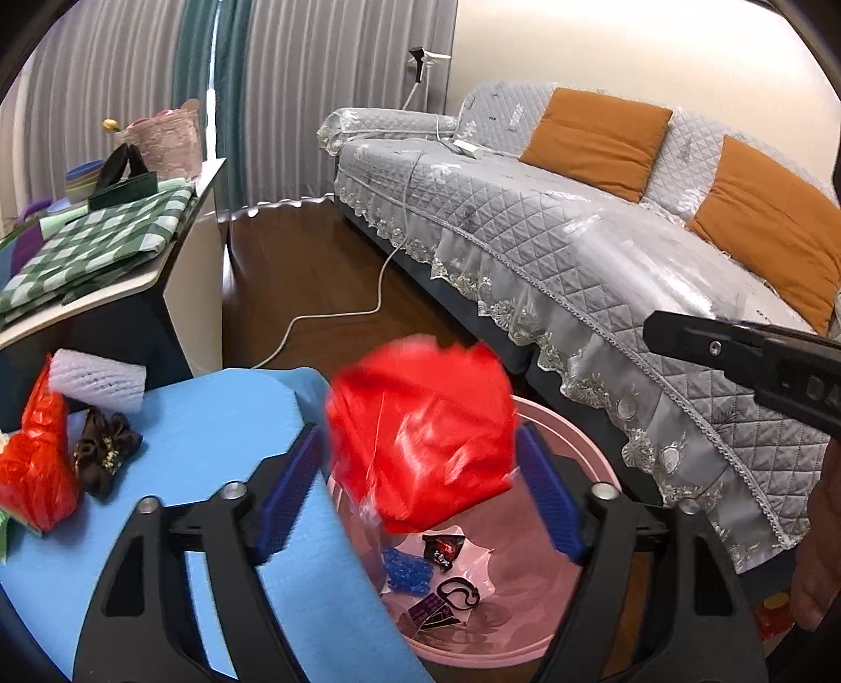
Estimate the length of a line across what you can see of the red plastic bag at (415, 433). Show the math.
Actual size ~ 6.8 cm
Opposite edges: (332, 443), (517, 423)
Size in the image = sqrt((517 - 332)**2 + (443 - 423)**2) = 186 px
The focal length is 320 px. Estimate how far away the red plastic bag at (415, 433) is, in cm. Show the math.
Depth = focal length * actual size / size in the image = 320 * 6.8 / 186 = 11.7 cm
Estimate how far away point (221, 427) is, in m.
0.205
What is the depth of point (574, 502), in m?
0.069
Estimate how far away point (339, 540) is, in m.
0.158
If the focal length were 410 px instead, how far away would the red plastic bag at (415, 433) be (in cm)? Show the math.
Depth = focal length * actual size / size in the image = 410 * 6.8 / 186 = 15.0 cm
